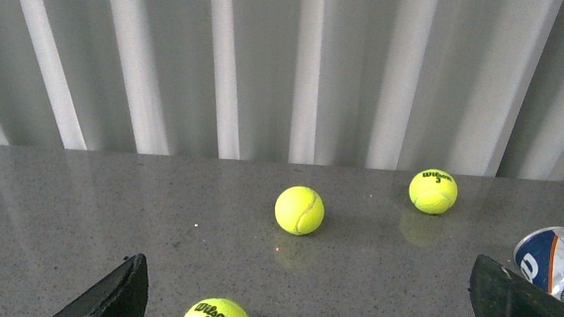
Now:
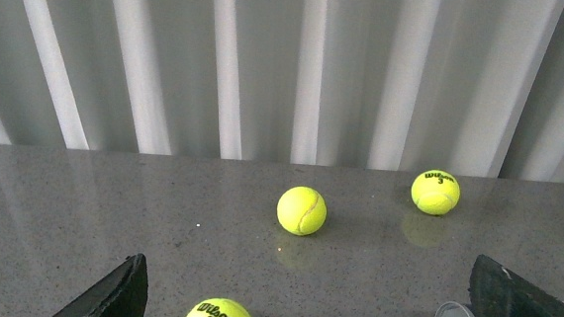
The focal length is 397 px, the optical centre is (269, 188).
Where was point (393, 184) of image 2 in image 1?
[391, 183]
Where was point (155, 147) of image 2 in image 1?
[153, 147]
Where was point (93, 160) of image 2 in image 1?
[91, 160]
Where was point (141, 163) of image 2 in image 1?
[138, 163]
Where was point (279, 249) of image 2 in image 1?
[277, 249]
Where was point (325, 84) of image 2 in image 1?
[322, 83]
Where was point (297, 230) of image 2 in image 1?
[295, 230]
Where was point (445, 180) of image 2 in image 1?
[443, 179]
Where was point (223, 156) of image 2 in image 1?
[221, 156]
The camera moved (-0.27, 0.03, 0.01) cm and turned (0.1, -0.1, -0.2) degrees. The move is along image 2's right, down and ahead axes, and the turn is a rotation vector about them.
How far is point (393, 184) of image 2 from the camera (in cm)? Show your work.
Same point in image 1: (391, 183)
Lens distortion: small
Without the rotation = (391, 183) rotated by (-0.1, 0.1, 0.2) degrees = (392, 184)
Shift in x = 392 - 393 = -1 px, too small to triangulate
Estimated depth ≈ 68.9 cm
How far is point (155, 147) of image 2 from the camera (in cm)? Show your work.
Same point in image 1: (153, 147)
Lens distortion: small
Without the rotation = (153, 147) rotated by (-0.1, 0.1, 0.2) degrees = (154, 147)
Shift in x = 154 - 155 = -1 px, too small to triangulate
Estimated depth ≈ 73.9 cm
